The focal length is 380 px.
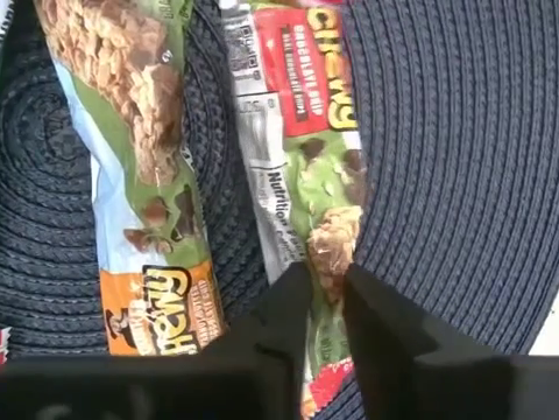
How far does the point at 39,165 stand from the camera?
11.0 centimetres

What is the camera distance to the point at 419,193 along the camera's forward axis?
0.134m

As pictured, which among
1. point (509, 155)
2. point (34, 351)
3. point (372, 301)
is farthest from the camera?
point (509, 155)

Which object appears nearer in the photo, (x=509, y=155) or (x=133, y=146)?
(x=133, y=146)

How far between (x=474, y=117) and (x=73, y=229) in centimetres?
13.9

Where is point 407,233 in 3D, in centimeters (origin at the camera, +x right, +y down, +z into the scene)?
(4.6, 0.9, 13.6)

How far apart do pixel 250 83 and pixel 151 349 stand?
0.077 meters

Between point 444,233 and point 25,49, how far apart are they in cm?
14.5

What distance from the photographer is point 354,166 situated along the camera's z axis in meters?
0.100

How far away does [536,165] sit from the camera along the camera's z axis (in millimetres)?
144

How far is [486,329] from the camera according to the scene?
149 mm

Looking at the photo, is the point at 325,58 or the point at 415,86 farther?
the point at 415,86

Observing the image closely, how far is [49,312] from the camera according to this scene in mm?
116

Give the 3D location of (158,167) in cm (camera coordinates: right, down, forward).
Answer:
(-3.0, -1.1, 9.6)

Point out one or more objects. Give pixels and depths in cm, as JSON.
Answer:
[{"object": "peanut-butter bar", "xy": [141, 175], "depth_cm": 9.5}, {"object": "red-labelled granola bar", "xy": [304, 152], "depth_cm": 9.8}, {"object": "chocolate-chip Chewy bar", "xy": [304, 175], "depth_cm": 9.8}]

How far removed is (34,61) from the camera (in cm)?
10.5

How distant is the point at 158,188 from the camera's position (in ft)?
0.317
